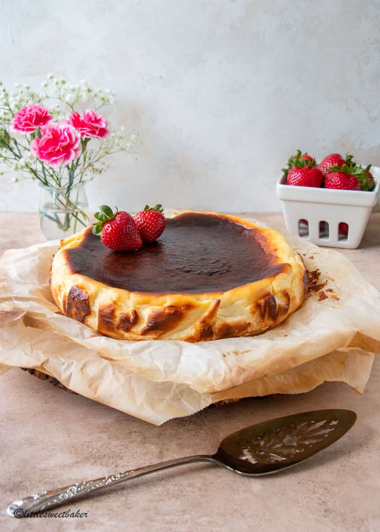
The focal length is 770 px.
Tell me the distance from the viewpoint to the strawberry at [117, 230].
The strawberry at [117, 230] sits about 70.8 centimetres away.
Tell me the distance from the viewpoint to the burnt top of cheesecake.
The burnt top of cheesecake sits about 72.7 centimetres away.
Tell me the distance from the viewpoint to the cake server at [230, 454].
The cake server at [230, 454] sits about 56.3 centimetres away.
